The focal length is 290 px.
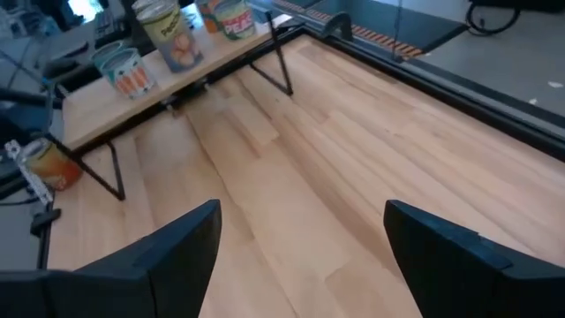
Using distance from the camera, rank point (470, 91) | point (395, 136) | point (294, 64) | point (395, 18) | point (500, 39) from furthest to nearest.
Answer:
1. point (395, 18)
2. point (500, 39)
3. point (470, 91)
4. point (294, 64)
5. point (395, 136)

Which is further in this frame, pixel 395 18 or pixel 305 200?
pixel 395 18

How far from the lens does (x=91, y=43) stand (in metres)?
1.047

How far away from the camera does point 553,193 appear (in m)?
0.347

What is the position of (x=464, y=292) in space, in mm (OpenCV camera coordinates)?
(44, 32, 68)

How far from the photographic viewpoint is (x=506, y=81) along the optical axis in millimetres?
1627

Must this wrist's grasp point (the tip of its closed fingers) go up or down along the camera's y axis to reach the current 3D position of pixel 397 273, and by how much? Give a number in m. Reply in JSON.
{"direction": "down", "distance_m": 0.114}

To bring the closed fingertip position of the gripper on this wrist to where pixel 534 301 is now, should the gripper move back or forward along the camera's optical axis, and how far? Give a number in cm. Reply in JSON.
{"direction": "back", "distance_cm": 5.8}

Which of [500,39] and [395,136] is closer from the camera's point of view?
[395,136]

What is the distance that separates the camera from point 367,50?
63.5 cm

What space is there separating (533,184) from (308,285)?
1.032ft

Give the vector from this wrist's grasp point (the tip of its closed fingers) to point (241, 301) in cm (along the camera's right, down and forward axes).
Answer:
(-6.0, 16.0, 25.4)

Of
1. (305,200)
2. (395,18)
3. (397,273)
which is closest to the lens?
(397,273)

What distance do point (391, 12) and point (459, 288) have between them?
9.608 feet

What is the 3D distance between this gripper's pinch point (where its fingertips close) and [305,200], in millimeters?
332

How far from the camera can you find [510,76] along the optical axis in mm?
1649

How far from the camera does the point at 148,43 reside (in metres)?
0.627

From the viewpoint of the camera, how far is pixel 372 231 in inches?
14.84

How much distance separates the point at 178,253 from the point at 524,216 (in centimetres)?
41.8

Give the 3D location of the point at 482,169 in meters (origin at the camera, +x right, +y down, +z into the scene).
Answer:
(0.280, 0.011, 0.393)

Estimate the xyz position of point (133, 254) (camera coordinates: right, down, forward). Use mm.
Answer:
(-33, 21, 64)

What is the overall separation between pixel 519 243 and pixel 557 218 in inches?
2.21

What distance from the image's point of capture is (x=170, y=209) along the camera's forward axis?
502 millimetres

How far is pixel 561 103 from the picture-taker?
56.46 inches

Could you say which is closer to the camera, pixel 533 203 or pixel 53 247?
pixel 533 203

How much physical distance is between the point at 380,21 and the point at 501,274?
2.804 metres

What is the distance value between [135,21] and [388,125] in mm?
594
